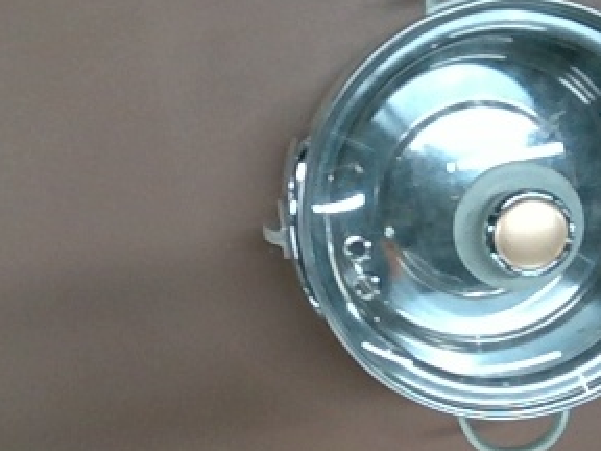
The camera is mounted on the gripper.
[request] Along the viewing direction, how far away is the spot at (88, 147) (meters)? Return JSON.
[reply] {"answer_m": 0.594}
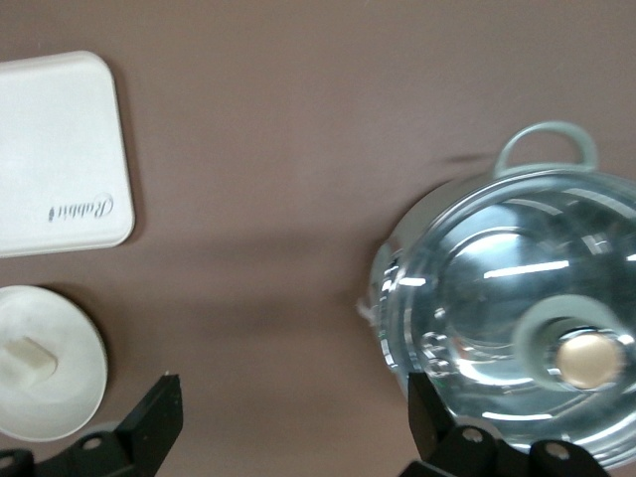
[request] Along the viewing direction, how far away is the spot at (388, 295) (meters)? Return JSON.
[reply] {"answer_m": 0.324}
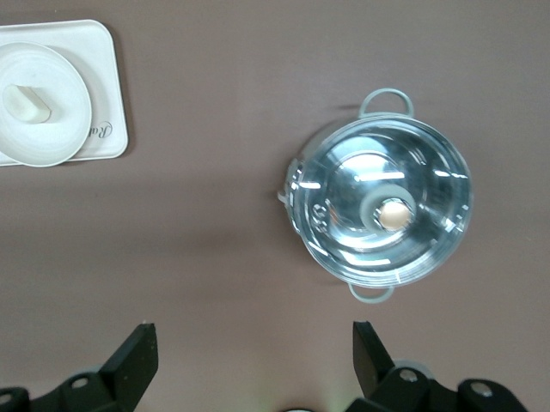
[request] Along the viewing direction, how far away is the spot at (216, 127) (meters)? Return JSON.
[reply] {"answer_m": 0.568}
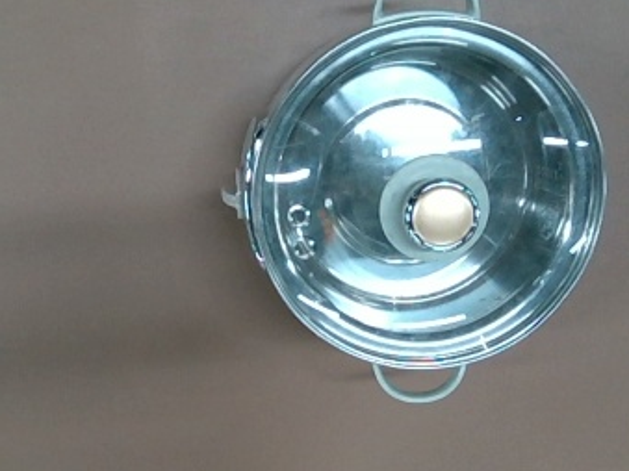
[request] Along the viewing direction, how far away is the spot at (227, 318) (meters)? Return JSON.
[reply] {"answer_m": 0.640}
